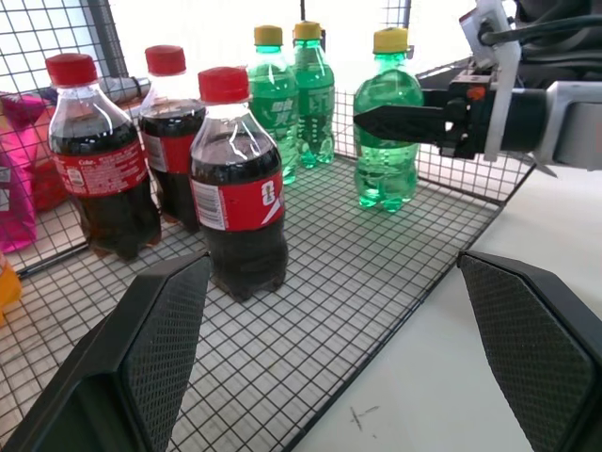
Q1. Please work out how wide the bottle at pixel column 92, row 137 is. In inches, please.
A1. ~2.4 inches.

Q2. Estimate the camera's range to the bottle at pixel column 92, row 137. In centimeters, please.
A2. ~25.4 centimeters.

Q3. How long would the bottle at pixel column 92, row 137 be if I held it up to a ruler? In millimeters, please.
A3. ~157 millimeters.

